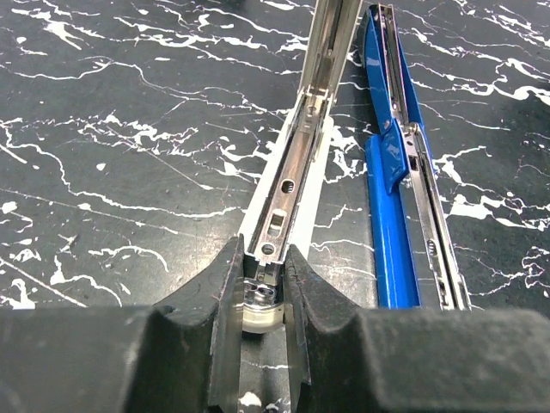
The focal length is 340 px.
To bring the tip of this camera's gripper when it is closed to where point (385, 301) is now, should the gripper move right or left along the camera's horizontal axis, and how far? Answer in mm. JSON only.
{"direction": "right", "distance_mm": 63}

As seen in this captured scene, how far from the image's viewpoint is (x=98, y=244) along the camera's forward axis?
0.559 feet

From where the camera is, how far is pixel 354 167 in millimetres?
225

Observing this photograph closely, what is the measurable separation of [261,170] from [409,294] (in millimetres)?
109

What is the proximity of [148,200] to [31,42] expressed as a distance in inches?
6.11

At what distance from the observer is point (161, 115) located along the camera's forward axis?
0.718 ft

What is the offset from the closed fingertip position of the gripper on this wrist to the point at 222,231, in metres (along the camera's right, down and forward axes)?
(-0.024, -0.007, 0.036)

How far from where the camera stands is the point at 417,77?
289 millimetres

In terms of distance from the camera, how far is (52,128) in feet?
0.655

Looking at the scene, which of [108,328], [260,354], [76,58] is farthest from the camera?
[76,58]

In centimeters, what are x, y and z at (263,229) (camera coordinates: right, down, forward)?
(-0.2, 0.9, 14.6)

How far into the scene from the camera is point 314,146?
0.166 m

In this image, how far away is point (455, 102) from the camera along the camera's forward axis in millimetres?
280

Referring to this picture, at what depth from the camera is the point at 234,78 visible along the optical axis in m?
0.248

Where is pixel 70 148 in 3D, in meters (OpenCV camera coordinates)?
(-0.115, -0.035, 0.195)

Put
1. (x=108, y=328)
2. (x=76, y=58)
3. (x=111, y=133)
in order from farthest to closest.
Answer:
(x=76, y=58) > (x=111, y=133) > (x=108, y=328)

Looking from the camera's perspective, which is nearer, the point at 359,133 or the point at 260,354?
the point at 260,354

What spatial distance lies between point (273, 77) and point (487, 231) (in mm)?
184

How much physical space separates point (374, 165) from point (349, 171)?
1.6 centimetres

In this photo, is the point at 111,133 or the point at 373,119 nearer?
the point at 111,133

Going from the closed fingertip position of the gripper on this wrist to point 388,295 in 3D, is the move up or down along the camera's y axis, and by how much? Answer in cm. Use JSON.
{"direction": "down", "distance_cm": 2.6}

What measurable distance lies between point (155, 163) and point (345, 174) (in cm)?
11.9

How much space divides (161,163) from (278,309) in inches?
4.50

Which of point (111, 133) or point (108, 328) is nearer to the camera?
point (108, 328)

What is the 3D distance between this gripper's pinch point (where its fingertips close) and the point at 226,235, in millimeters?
41

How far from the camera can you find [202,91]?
23.6cm

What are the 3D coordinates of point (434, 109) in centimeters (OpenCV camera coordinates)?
(13.4, -8.0, 27.1)
